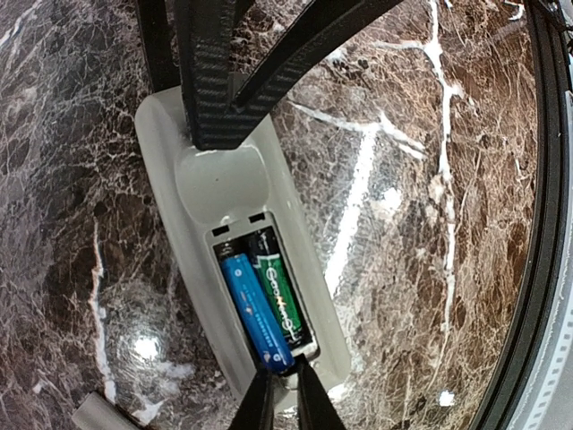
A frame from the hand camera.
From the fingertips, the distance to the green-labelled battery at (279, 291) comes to 1.2 in.
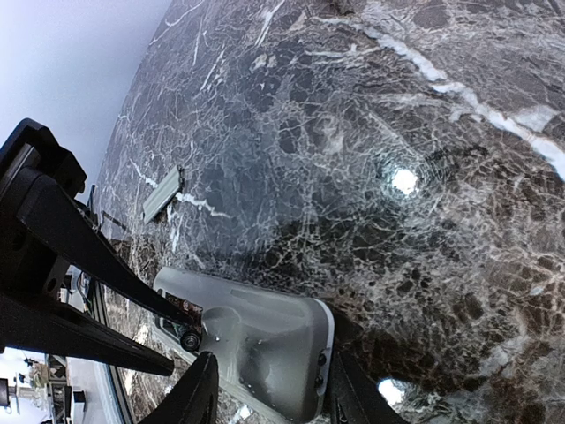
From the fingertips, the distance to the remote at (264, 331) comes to 0.5 in.
